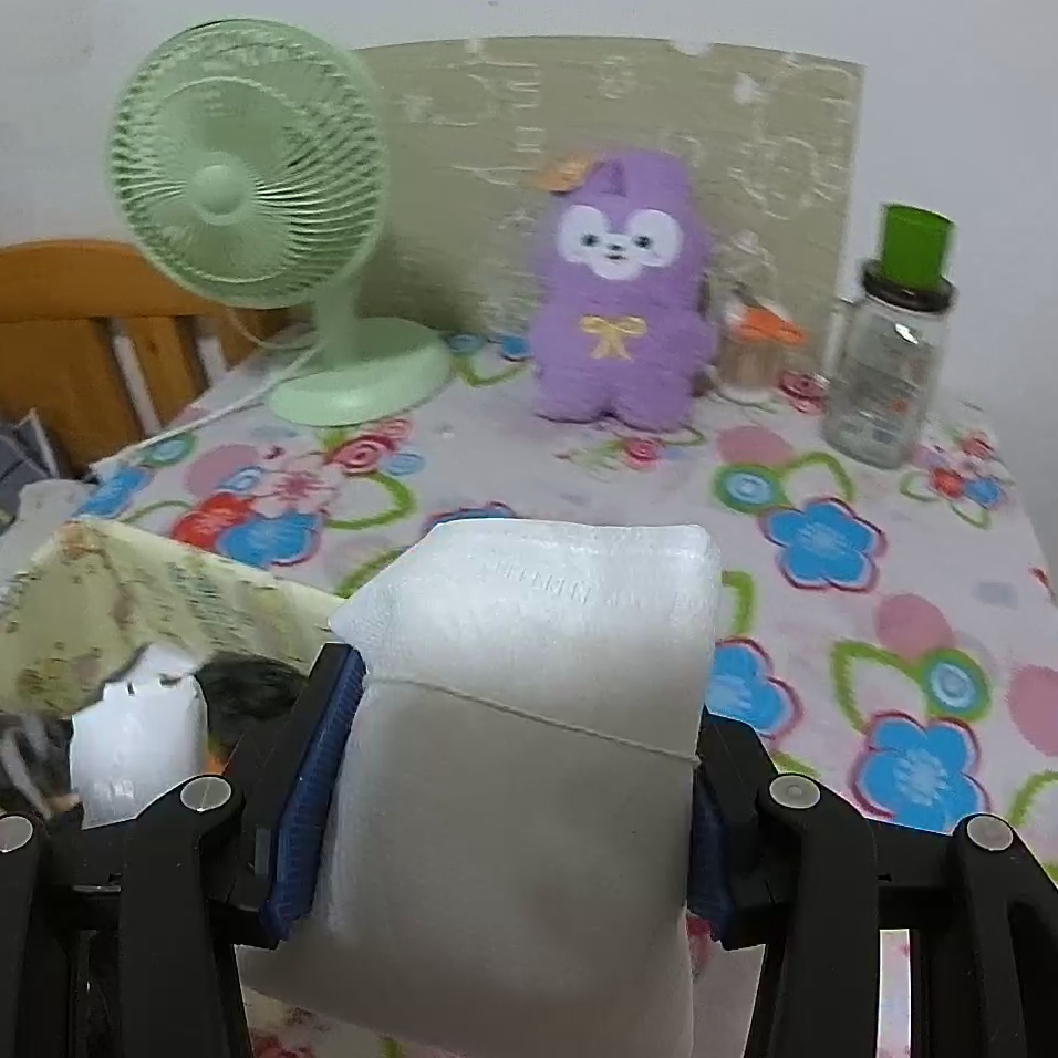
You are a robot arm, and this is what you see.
[request] If the purple plush toy and the plump white soft pack swapped places, would the purple plush toy look bigger to the camera afterward?
[reply] Yes
[request] Does nudging the green desk fan on its left side, as the camera sees it, move it closer or farther, relative to the purple plush toy?
[reply] Closer
[request] After mirroring the image left-to-right, would the green-lidded jar sit to the right or left of the green desk fan?
[reply] Left
[request] Would a person facing the camera need to reach to their right to get the wooden headboard seen at (60, 329)?
[reply] Yes
